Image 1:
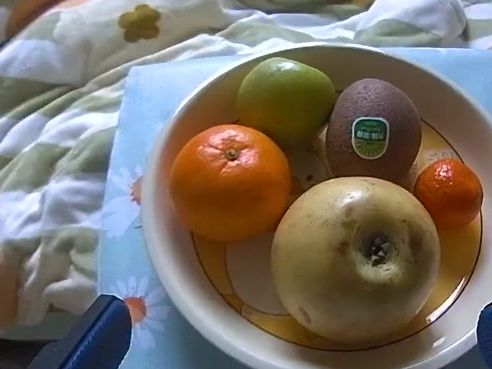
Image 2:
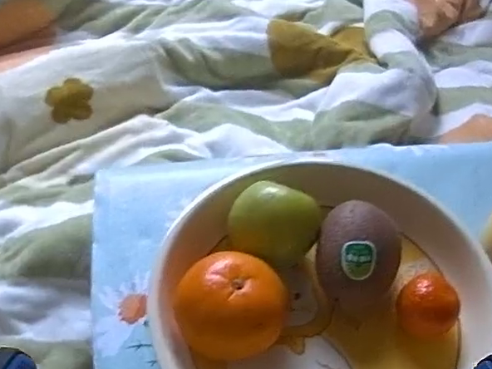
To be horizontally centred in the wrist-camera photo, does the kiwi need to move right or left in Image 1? left
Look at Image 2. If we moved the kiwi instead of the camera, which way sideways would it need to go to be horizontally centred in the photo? left
